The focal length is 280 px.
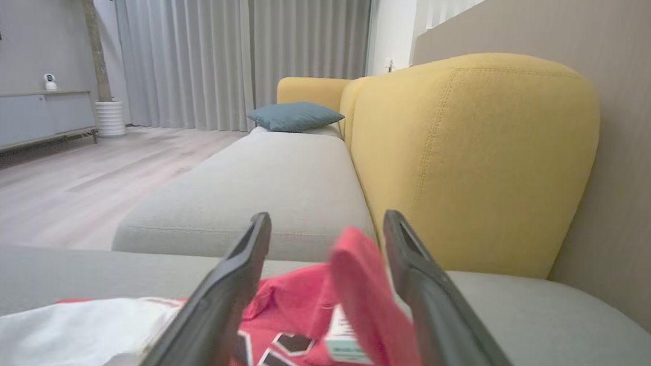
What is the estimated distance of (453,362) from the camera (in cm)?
5.9

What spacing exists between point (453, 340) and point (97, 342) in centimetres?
24.9

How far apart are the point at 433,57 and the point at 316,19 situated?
8.112ft

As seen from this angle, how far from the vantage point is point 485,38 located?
0.881 m

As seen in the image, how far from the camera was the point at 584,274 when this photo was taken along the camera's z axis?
0.470 metres

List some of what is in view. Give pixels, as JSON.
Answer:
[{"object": "white tag", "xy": [345, 337]}]

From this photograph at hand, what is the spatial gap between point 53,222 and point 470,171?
64.97 inches

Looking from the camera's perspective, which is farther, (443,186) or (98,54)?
(98,54)

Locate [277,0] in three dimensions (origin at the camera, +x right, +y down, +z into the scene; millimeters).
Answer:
(-543, -2086, 3277)

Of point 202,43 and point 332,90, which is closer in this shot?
point 332,90

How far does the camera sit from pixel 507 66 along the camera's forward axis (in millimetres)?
434

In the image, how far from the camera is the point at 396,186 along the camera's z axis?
1.767ft

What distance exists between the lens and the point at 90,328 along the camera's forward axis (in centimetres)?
19.8

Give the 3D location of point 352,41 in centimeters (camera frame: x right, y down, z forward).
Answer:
(31.8, -167.0, 339.1)

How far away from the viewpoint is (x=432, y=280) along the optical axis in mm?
76

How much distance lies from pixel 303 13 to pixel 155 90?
2.071m

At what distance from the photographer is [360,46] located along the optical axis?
3.406m

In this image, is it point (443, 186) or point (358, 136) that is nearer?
point (443, 186)
